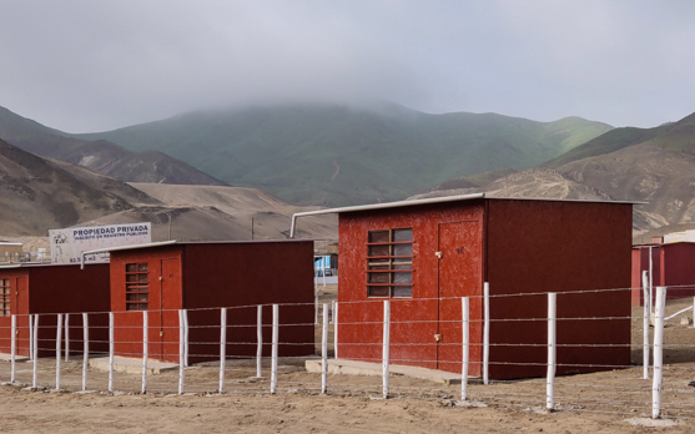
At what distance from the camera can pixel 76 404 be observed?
1354 cm

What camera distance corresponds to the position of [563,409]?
954cm

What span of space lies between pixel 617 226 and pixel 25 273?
18.5 metres

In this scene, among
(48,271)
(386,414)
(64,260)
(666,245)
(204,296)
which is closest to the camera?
(386,414)

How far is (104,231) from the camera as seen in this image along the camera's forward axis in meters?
41.3

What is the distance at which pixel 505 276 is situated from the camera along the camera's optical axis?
14.4m

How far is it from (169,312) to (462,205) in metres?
8.71

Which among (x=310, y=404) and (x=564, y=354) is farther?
(x=564, y=354)

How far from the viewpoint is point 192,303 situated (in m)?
20.2

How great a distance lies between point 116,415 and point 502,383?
554 cm

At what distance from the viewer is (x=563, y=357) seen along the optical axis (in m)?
14.8

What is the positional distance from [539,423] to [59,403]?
828 centimetres

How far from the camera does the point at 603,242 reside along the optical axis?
604 inches

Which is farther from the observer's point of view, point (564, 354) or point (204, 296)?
point (204, 296)

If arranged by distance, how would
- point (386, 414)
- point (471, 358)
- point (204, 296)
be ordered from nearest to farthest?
1. point (386, 414)
2. point (471, 358)
3. point (204, 296)

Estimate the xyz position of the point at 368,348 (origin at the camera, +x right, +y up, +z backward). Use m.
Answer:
(0.39, -2.39, -16.31)

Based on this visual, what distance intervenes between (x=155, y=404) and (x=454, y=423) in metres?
5.29

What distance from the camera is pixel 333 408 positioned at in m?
10.8

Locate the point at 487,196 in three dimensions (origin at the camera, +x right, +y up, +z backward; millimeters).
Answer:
(2274, 330, -14619)

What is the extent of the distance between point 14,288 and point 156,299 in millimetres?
8620

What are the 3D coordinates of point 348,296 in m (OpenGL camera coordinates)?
(0.03, -1.49, -16.88)

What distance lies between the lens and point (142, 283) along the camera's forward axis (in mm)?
21928
